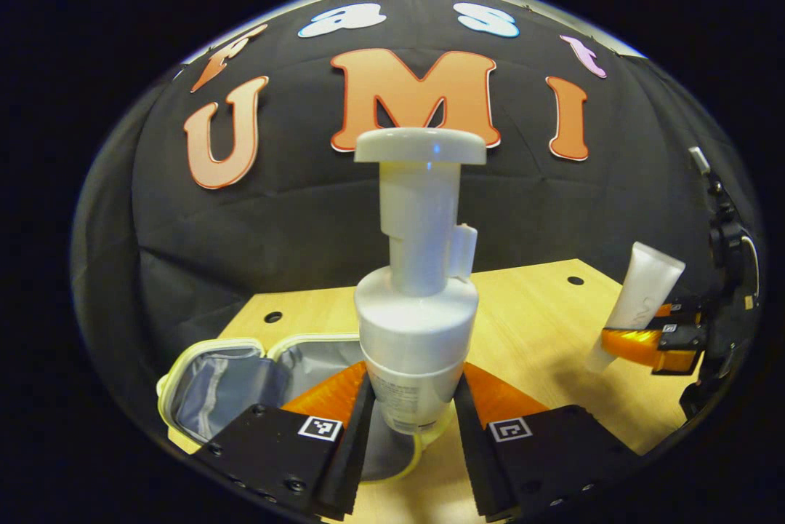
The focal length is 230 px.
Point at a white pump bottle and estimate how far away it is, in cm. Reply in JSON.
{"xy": [414, 295], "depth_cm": 8.1}
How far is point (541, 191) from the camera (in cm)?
51.9
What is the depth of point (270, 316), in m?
0.53
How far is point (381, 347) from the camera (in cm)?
8.0
